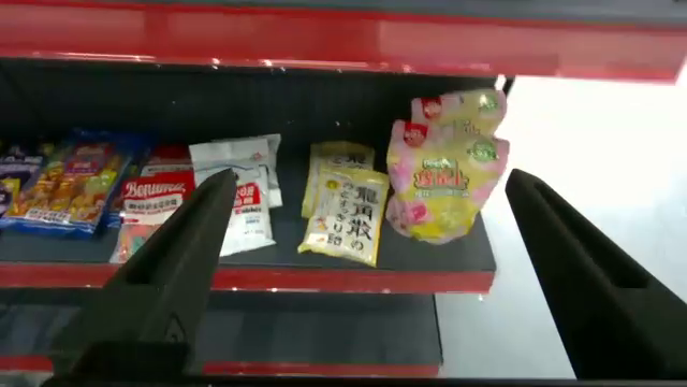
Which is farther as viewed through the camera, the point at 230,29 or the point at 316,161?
the point at 316,161

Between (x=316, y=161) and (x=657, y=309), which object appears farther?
(x=316, y=161)

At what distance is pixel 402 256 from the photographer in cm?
60.6

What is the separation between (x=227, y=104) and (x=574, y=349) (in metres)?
0.696

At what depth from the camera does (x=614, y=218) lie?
1.332 m

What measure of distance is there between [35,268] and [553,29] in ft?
2.518

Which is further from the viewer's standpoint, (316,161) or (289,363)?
(289,363)

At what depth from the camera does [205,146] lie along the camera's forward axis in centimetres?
65.0

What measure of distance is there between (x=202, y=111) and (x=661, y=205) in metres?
1.647

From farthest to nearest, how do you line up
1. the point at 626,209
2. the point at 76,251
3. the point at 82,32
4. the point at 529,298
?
the point at 626,209
the point at 529,298
the point at 76,251
the point at 82,32

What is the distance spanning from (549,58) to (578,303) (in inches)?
9.56

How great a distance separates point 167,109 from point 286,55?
528 mm

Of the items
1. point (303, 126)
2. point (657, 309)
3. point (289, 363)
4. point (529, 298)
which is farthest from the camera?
point (529, 298)

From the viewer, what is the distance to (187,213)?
0.100 m

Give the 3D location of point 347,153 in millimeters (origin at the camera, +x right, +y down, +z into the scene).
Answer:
(3, -84, 729)

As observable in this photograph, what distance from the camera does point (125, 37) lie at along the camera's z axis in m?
0.258

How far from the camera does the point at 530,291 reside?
3.792 feet

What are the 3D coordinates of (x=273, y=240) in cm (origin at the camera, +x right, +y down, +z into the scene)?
(-12.4, 7.8, 60.7)

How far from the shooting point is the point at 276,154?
0.708 meters

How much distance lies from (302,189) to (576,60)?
1.626ft

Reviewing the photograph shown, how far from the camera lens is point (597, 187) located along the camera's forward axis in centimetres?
138.8

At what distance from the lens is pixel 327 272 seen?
0.584 metres

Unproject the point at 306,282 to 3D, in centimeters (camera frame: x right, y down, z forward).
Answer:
(-6.5, 14.6, 59.4)
